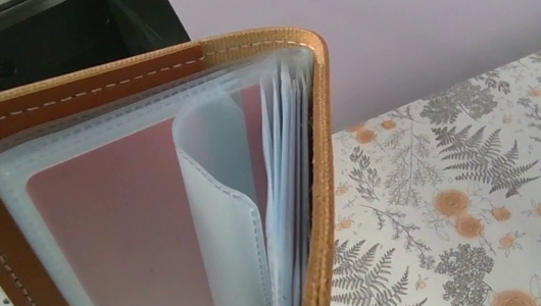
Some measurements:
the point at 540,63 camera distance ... 25.0 inches
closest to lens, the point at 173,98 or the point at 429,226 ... the point at 173,98
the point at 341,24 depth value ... 24.2 inches
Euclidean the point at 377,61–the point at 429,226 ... 10.9 inches
